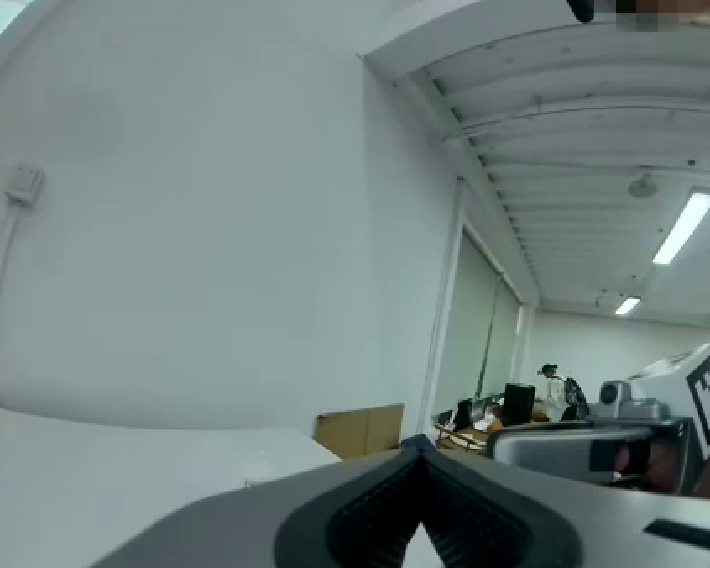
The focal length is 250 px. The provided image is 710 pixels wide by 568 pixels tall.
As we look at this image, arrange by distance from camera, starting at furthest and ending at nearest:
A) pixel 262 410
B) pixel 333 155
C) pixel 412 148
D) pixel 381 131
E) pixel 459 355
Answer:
pixel 459 355 → pixel 412 148 → pixel 381 131 → pixel 333 155 → pixel 262 410

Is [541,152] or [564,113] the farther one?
[541,152]

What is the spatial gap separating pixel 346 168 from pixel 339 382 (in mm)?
891

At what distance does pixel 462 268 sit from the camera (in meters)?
2.171

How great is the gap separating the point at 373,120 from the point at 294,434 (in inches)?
52.00

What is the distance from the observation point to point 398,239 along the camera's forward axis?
4.237 feet

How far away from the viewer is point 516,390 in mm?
2627

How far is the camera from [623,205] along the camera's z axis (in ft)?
4.426

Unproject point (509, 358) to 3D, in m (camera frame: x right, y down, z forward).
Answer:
(2.441, 1.165, 3.410)

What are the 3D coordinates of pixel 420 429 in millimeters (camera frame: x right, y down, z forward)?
(395, 950, 1441)

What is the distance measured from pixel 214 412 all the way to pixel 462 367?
221.5 cm

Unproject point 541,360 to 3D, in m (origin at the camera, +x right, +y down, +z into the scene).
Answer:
(2.949, 1.173, 3.197)

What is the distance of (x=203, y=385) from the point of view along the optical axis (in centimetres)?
68.6

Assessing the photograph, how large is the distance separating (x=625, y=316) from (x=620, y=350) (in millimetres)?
580

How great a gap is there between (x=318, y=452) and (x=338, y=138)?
3.636ft

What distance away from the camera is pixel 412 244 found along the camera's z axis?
1372 millimetres

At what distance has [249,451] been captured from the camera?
0.526 metres

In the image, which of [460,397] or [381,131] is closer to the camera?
[381,131]

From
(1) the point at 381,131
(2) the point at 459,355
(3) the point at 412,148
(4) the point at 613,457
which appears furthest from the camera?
(2) the point at 459,355

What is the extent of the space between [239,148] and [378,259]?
0.709 meters

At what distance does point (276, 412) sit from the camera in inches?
32.78

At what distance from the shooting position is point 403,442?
1.305 meters

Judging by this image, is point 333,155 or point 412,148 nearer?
point 333,155
